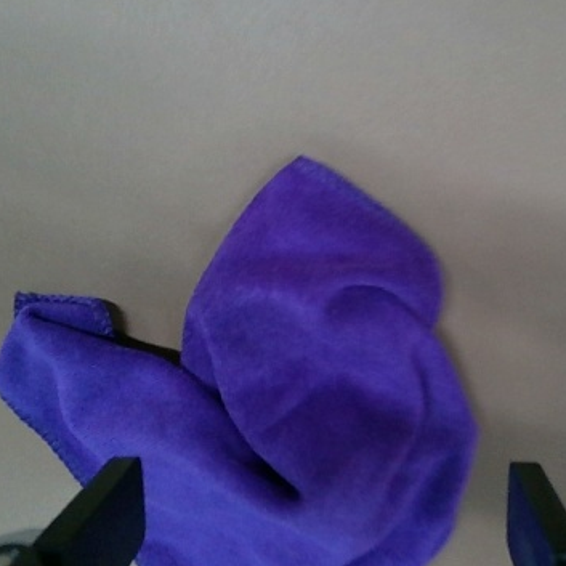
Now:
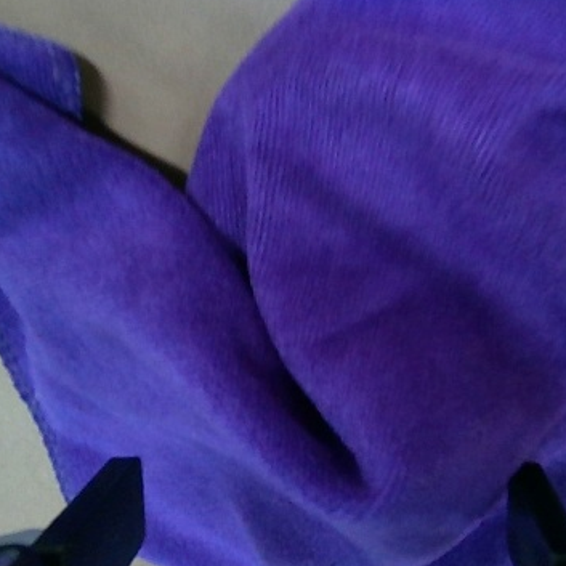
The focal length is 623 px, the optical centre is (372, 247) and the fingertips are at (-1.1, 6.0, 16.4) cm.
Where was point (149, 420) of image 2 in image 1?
[189, 508]
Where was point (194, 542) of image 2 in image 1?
out of view
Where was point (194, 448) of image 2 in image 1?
[221, 520]
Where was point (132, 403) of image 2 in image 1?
[176, 498]
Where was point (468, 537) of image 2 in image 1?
[395, 531]
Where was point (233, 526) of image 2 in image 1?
out of view
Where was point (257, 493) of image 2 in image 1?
[262, 536]
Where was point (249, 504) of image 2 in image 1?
[260, 546]
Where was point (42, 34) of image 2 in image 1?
[84, 295]
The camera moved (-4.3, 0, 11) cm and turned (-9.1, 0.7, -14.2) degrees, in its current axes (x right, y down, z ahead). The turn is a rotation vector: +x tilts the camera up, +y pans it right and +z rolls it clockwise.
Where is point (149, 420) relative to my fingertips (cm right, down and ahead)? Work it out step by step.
In image 1: (189, 508)
Lens distortion: small
Without the rotation = (189, 508) rotated by (9.1, -0.7, 14.2) degrees = (145, 349)
Shift in y = 349 - 420 = -71 px
Pixels from centre = 349 - 247 = 102 px
Depth = (focal length · move down - pixels from centre · move ahead) / shift = (623 · 0 - 102 · 11) / (-71) = (0 - 1122) / (-71) = -1122 / (-71) = 15.8 cm
Right of the camera = (x - centre x) · depth / focal length = (149 - 372) · 15.8 / 623 = -5.7 cm
Down from the camera = (y - centre y) · depth / focal length = (420 - 247) · 15.8 / 623 = 4.4 cm
Offset = (right, down, depth) - fingertips = (-5.7, 4.4, 15.8) - (-1.1, 6.0, 16.4) = (-4.6, -1.6, -0.6) cm
Between the fingers? maybe
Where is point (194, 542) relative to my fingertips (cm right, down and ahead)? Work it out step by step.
In image 1: out of view, so can't triangulate
Depth by eye ≈ 18.6 cm
Right of the camera = (x - centre x) · depth / focal length = (194 - 372) · 18.6 / 623 = -5.3 cm
Down from the camera = (y - centre y) · depth / focal length = (542 - 247) · 18.6 / 623 = 8.8 cm
Offset = (right, down, depth) - fingertips = (-5.3, 8.8, 18.6) - (-1.1, 6.0, 16.4) = (-4.2, 2.8, 2.2) cm
Between the fingers? no
